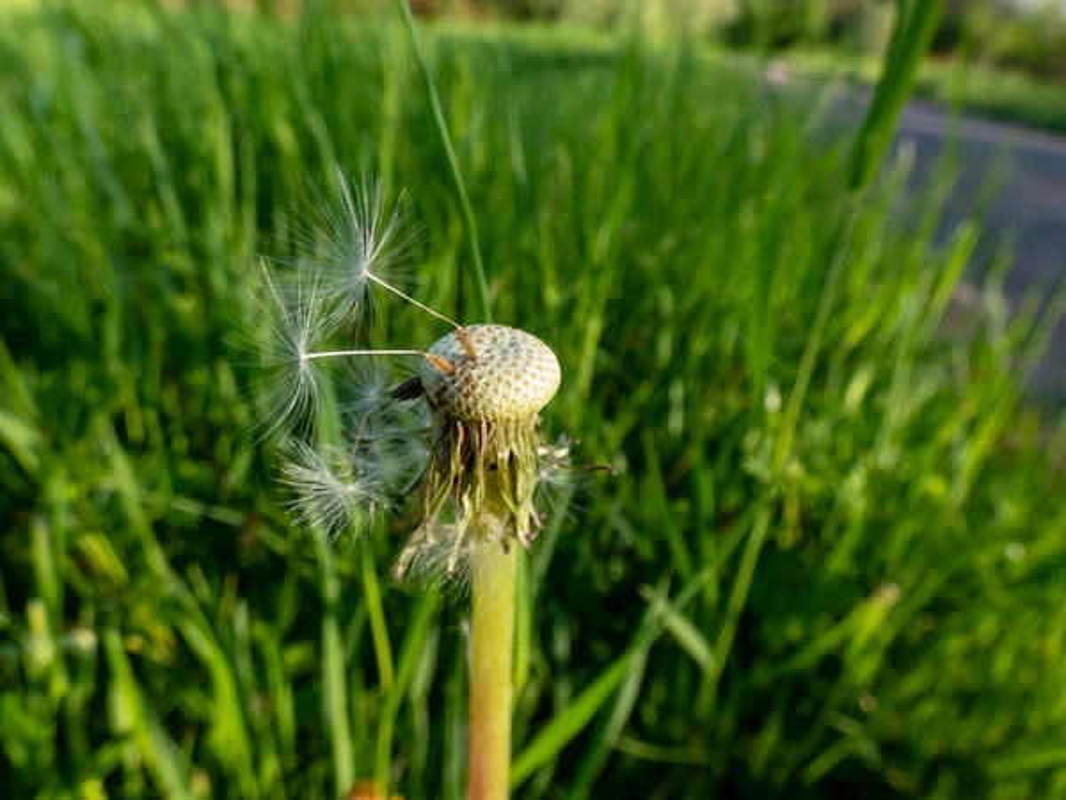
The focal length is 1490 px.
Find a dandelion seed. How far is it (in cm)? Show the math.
Location: (363, 251)
Opposite edges: (338, 168), (471, 356)
Span in pixels = √((471 − 338)² + (356 − 168)²) = 230 px
Physical span ≈ 1.9 cm
Distance from the camera = focal length × physical span ÷ span in pixels = 1490 × 1.9 ÷ 230 = 12.3 cm
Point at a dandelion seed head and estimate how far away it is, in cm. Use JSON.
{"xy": [493, 374], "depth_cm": 9.1}
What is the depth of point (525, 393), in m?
0.090
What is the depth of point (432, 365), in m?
0.093
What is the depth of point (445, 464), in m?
0.100
